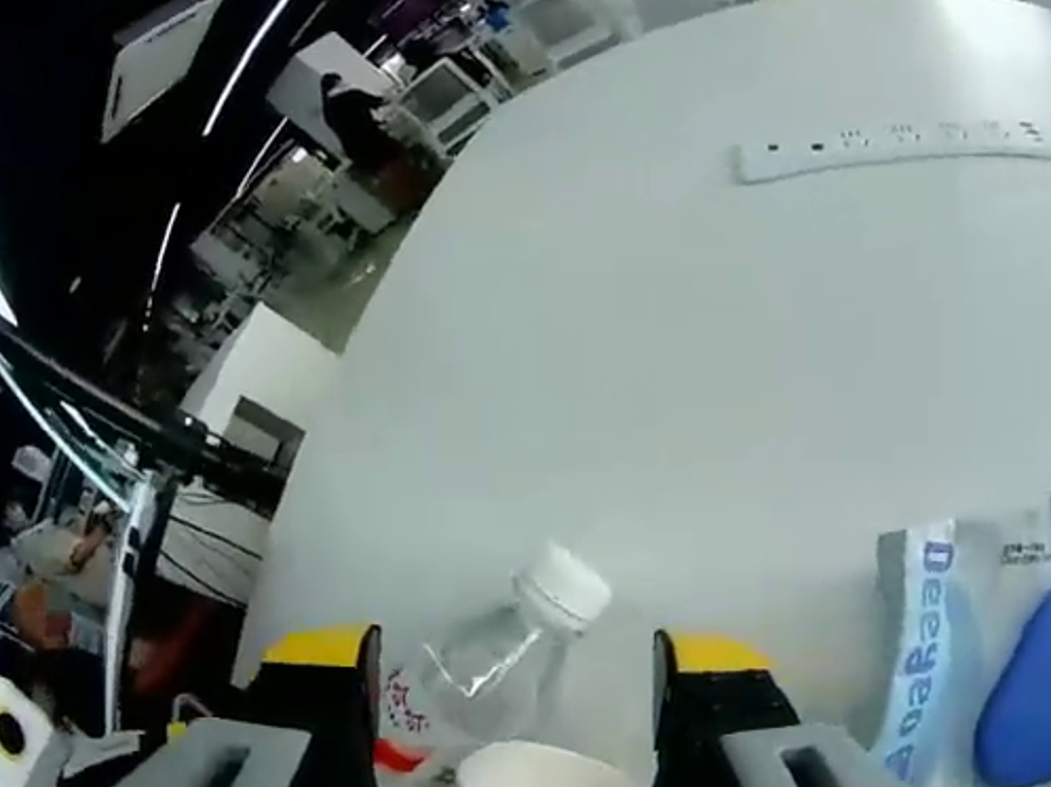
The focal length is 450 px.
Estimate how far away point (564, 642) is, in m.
0.15
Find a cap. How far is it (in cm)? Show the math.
Pixel: (558, 579)
Opposite edges: (545, 611), (584, 561)
Size in the image = sqrt((584 - 545)^2 + (611 - 561)^2) = 63 px
Physical size: about 2.2 cm
Depth = focal length * physical size / size in the image = 450 * 2.2 / 63 = 15.7 cm
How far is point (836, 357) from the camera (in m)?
0.15
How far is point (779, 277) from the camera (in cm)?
18.4
